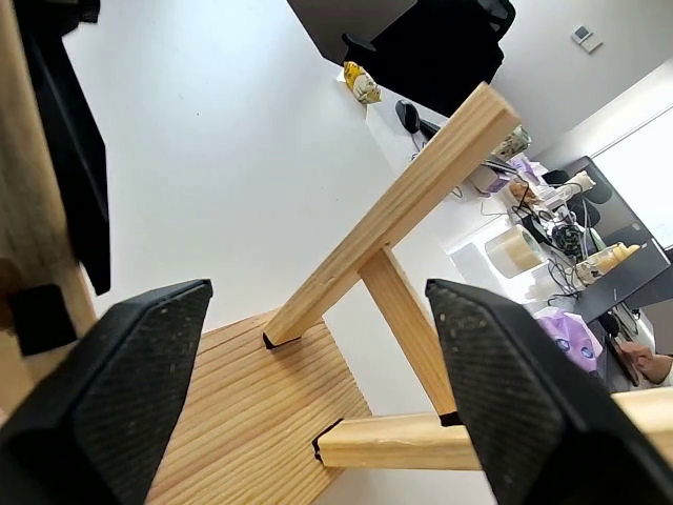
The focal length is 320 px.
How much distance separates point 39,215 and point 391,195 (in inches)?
5.72

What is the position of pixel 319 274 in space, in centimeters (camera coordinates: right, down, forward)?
(-0.9, 0.3, 21.3)

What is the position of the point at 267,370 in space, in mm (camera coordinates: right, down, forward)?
(-47, 74, 235)

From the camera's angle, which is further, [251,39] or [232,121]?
[251,39]

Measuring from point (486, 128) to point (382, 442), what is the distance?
0.593 feet

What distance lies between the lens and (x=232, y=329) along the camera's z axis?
235 millimetres

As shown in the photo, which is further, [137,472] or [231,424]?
[231,424]

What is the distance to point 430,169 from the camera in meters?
0.160

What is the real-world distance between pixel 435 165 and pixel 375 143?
454 millimetres

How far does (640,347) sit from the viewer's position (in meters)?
0.788

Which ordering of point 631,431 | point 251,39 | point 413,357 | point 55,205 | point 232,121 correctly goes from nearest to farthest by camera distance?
point 631,431
point 55,205
point 413,357
point 232,121
point 251,39

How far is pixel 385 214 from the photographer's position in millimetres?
178

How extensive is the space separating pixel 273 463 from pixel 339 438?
0.148ft

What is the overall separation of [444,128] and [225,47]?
0.420 m

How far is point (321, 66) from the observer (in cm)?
60.0

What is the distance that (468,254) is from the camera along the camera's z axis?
567mm

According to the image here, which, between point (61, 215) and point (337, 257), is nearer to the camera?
point (61, 215)

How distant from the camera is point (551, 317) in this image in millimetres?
574

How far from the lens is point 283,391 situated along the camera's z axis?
0.235 m

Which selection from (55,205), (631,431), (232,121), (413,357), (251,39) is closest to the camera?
(631,431)

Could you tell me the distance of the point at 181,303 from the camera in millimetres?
81

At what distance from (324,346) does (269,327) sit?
0.058 metres

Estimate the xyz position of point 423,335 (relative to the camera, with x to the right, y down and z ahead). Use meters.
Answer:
(0.054, 0.038, 0.187)
